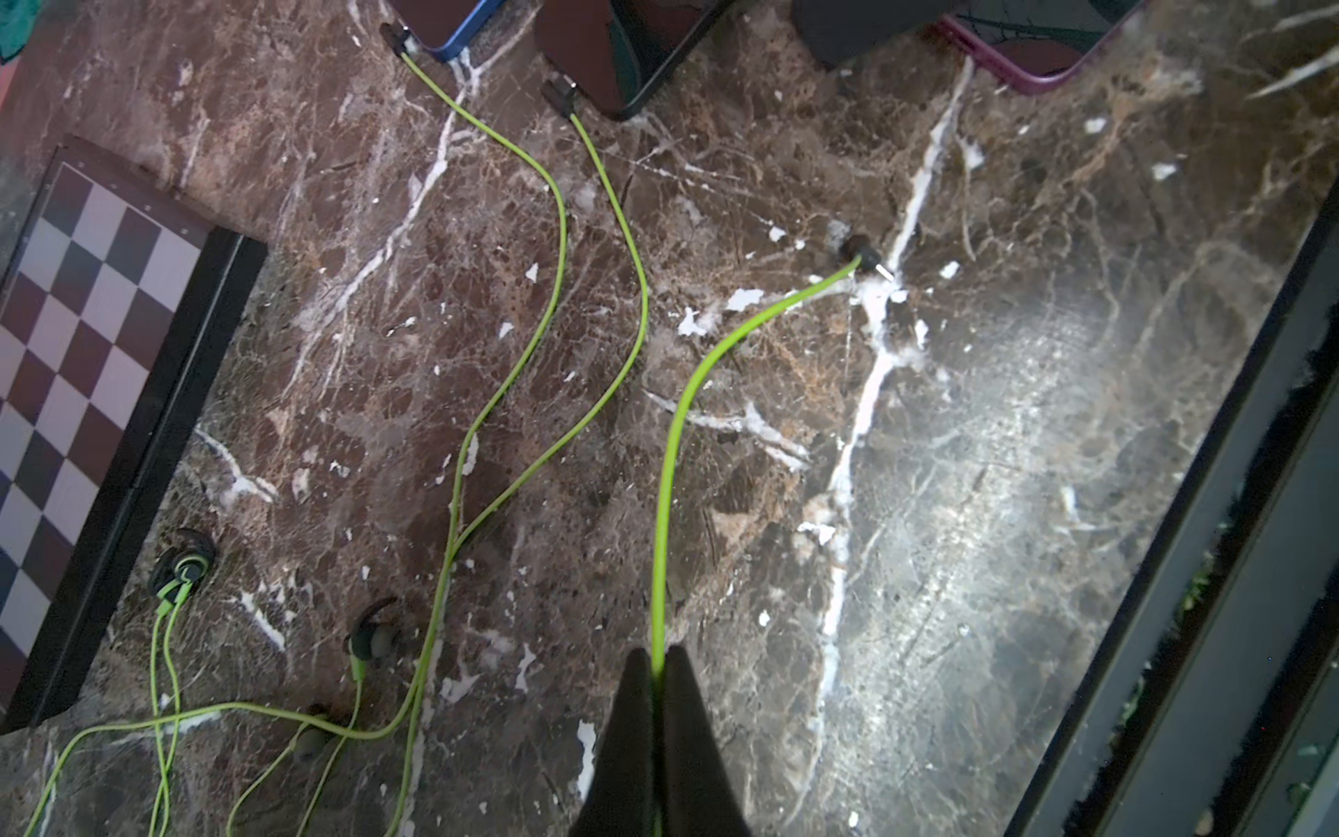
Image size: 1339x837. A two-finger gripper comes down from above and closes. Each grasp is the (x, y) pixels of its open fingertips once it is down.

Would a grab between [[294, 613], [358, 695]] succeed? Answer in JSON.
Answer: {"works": false, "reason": "slips"}

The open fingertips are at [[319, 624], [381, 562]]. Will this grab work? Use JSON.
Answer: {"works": false, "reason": "misses"}

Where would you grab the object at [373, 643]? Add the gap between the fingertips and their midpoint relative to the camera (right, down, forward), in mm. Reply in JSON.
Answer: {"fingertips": [[344, 672], [409, 610]], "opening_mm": 47, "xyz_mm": [-134, 105, 223]}

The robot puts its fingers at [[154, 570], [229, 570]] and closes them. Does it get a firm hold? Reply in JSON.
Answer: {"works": true}

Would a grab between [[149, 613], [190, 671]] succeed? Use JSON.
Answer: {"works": false, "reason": "misses"}

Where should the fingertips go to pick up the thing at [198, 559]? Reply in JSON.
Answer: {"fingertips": [[143, 583], [241, 579]]}

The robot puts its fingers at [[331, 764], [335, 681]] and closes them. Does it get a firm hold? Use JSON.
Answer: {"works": true}

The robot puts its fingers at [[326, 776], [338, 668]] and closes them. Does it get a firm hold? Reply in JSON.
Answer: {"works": true}

